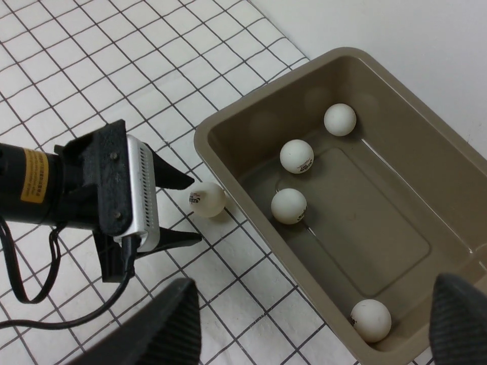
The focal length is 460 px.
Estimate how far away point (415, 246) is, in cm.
52.2
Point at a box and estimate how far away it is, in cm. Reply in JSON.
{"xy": [439, 168], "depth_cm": 50.8}
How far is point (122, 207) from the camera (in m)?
0.326
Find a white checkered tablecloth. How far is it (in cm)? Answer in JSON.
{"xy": [43, 61], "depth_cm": 63.7}
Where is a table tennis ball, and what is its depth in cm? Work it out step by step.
Pixel: (297, 156)
Edge pixels: (279, 156), (314, 156)
Size in the image = 314 - 279 = 35 px
Physical size ≈ 4.1 cm
Distance = focal length * physical size / size in the image = 460 * 4.1 / 35 = 53.9 cm
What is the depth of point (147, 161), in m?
0.356
